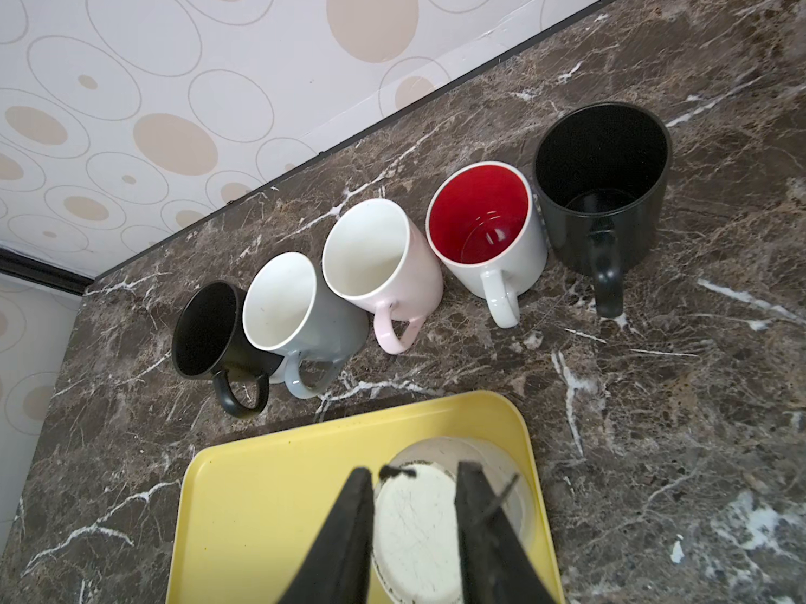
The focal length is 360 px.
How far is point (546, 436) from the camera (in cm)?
27.4
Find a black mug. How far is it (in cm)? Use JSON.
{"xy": [211, 311], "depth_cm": 37.7}
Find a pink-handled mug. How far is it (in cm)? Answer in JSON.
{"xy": [367, 250], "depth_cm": 32.7}
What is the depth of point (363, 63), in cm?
46.3
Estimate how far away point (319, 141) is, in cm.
54.7
